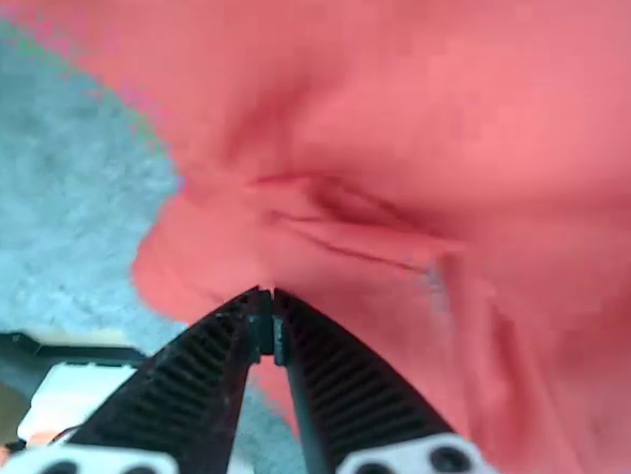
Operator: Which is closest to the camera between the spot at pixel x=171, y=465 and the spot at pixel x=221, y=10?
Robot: the spot at pixel x=171, y=465
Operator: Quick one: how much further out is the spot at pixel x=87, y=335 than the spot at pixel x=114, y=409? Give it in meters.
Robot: roughly 0.100m
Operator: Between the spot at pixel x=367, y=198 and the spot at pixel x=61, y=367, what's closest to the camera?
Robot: the spot at pixel x=367, y=198
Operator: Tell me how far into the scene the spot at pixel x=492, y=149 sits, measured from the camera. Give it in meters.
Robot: roughly 0.113m
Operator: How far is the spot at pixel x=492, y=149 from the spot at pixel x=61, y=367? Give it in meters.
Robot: roughly 0.187m
